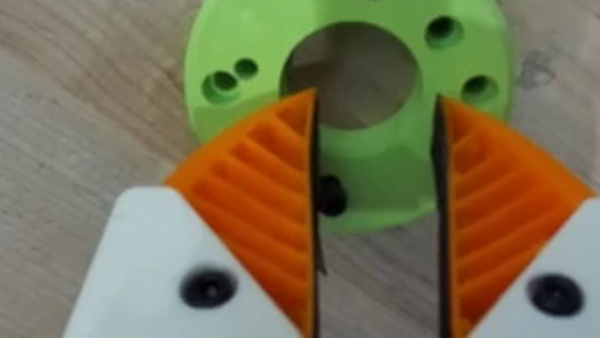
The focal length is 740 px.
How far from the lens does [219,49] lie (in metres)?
0.206

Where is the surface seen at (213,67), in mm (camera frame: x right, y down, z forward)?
(-24, -28, 208)

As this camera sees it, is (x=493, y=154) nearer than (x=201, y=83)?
Yes

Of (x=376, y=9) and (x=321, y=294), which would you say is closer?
(x=376, y=9)

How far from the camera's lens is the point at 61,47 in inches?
8.51

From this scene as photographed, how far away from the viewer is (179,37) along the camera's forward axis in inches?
8.38

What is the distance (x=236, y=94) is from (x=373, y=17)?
4.5 cm

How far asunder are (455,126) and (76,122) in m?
0.117

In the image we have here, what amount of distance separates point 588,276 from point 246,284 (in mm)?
55

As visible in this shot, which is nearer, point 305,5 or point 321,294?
point 305,5

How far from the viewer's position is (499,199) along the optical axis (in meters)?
0.143

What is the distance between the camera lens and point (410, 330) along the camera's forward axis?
0.253m

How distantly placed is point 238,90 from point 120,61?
0.115ft

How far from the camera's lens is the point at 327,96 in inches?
8.54

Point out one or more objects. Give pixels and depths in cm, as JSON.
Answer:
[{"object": "flat disc", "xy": [260, 23], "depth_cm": 20.3}]

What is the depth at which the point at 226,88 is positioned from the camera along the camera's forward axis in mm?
214

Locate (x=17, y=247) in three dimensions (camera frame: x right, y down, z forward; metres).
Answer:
(-0.088, 0.024, 0.246)

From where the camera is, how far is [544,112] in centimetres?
21.7
